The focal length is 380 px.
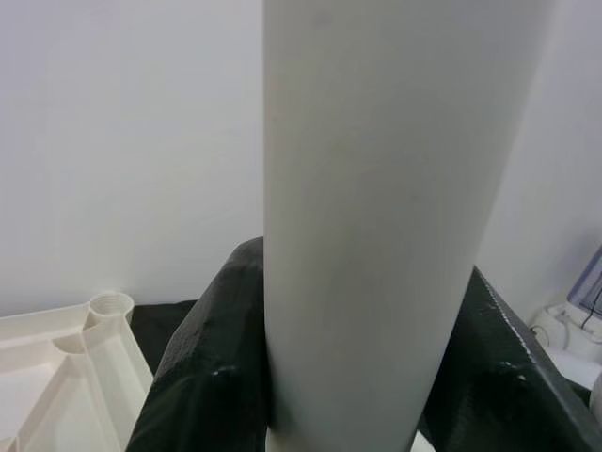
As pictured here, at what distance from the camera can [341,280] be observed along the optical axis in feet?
0.176

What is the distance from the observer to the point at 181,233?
0.465 m

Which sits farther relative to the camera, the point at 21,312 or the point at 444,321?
the point at 21,312

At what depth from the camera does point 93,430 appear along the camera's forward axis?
33.5 centimetres

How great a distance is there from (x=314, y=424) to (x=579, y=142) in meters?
0.965

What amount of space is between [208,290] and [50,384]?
15.96 inches

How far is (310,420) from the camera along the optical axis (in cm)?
6.1

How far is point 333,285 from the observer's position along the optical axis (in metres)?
0.054

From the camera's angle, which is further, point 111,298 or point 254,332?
point 111,298

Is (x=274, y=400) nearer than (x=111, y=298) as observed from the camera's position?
Yes

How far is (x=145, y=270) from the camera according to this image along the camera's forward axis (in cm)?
46.3

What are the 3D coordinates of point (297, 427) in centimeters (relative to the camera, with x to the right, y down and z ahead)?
(-0.1, 3.4, 6.3)

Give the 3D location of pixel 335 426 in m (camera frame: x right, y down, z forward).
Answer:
(0.005, 0.032, 0.060)

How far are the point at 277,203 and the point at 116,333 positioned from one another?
473mm

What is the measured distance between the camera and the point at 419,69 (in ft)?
0.173

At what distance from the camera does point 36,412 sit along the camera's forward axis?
13.24 inches

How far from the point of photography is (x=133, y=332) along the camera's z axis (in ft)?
1.517

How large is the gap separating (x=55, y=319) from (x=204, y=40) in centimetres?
33.9

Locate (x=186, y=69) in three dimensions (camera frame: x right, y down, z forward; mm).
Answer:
(-127, -165, 412)

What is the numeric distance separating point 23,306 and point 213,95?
0.311 meters

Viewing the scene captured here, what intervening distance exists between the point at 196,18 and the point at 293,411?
0.429 metres
